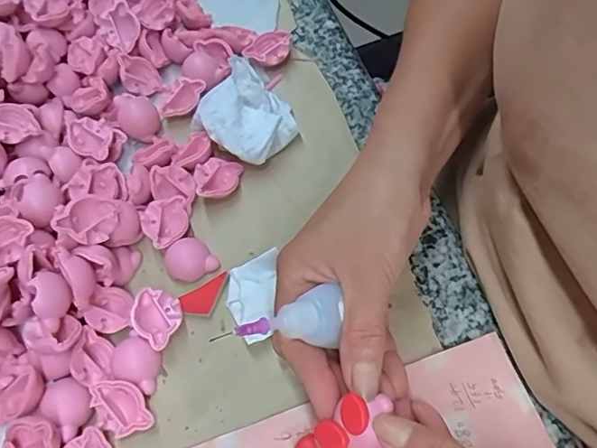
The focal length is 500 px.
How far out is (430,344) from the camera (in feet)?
0.944

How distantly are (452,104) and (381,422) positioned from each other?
18.2 cm

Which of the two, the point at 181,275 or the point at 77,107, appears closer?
the point at 181,275

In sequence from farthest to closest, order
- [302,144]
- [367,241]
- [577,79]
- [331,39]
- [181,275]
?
[331,39] > [302,144] > [181,275] > [367,241] > [577,79]

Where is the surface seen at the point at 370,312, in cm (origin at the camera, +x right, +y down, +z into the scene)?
(3.4, 4.2, 24.0)

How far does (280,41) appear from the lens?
0.379m

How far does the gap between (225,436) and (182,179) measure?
16.2cm

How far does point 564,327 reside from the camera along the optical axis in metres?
0.246

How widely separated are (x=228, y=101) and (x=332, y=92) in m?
0.081

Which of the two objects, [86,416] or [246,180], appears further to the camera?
[246,180]

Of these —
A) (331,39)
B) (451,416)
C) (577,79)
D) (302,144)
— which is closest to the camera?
(577,79)

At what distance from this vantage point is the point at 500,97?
0.779 feet

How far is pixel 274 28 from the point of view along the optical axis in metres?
0.398

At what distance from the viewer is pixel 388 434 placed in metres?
0.226

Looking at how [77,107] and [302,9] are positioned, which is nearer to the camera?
[77,107]

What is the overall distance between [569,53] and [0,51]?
0.355 meters

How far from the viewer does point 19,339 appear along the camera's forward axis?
0.294 meters

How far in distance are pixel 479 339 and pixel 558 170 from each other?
0.356 feet

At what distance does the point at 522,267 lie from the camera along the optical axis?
0.261 m

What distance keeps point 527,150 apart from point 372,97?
156 mm

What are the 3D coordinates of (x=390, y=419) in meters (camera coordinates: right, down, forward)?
(0.042, 0.090, 0.231)

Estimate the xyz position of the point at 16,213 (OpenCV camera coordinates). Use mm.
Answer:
(-168, -6, 300)

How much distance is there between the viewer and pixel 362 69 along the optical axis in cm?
37.8
